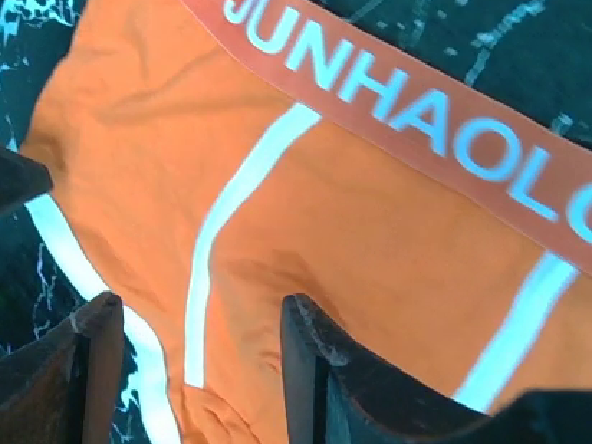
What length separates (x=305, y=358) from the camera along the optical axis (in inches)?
4.08

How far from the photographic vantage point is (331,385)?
0.09 metres

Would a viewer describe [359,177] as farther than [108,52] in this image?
No

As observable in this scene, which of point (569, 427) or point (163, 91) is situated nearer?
point (569, 427)

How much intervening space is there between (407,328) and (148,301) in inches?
5.03

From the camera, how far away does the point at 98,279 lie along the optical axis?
29.5 cm

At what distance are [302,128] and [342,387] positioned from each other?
0.471 ft

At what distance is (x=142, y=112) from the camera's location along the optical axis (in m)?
0.26

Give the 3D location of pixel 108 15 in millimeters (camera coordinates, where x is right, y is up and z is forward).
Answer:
(-79, 87, 255)

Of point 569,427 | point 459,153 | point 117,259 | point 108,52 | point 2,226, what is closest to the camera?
point 569,427

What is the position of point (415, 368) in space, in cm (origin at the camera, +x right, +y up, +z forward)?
(4.1, -5.1, 22.1)

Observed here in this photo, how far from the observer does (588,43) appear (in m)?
0.18

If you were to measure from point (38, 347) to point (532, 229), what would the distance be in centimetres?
14.7

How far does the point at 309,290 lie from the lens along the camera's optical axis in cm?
23.8

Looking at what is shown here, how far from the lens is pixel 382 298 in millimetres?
224

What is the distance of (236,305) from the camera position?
0.26 m

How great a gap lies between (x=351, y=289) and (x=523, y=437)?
0.630ft

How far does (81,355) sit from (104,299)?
0.04m

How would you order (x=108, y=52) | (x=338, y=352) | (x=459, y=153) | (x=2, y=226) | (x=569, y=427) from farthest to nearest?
1. (x=2, y=226)
2. (x=108, y=52)
3. (x=459, y=153)
4. (x=338, y=352)
5. (x=569, y=427)

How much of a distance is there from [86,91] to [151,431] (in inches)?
6.48

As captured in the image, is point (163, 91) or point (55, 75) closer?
point (163, 91)

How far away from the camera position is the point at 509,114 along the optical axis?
19.2 cm

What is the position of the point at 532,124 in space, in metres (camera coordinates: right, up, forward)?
(0.068, 0.028, 0.190)
